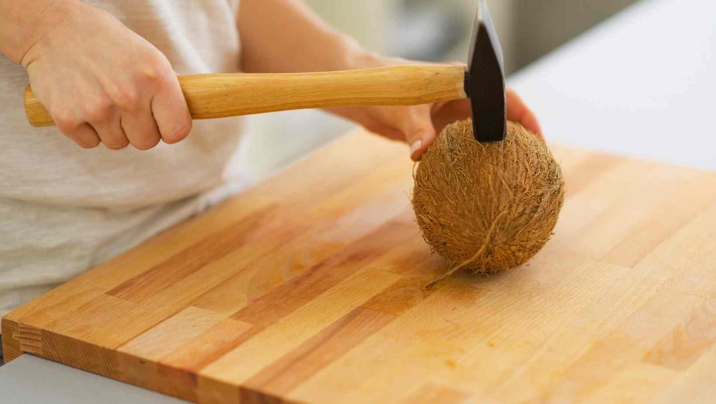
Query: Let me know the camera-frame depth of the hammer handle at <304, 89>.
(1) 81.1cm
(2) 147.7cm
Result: (1)
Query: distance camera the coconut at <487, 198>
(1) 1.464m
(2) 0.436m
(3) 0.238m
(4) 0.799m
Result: (4)
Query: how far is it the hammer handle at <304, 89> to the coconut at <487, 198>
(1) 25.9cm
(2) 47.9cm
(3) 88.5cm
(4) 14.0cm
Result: (4)
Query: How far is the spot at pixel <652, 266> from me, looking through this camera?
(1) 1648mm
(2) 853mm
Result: (2)
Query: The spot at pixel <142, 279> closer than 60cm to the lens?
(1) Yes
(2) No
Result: (2)
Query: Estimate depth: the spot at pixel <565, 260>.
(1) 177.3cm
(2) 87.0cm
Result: (2)
